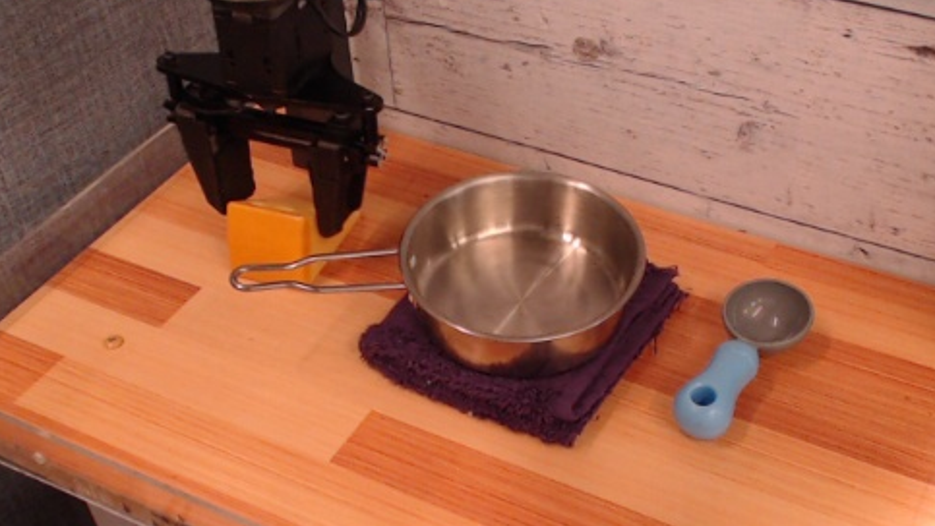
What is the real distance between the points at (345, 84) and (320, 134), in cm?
2.3
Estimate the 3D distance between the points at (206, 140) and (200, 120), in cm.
0.9
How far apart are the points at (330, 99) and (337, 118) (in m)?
0.01
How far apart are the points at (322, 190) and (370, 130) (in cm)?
3.4
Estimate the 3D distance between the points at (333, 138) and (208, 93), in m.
0.06
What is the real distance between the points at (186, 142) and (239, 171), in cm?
3.3
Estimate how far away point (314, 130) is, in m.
0.49
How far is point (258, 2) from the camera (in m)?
0.45
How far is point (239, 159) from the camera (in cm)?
53.2
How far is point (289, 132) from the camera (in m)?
0.50
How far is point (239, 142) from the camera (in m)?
0.53
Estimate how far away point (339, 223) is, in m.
0.51
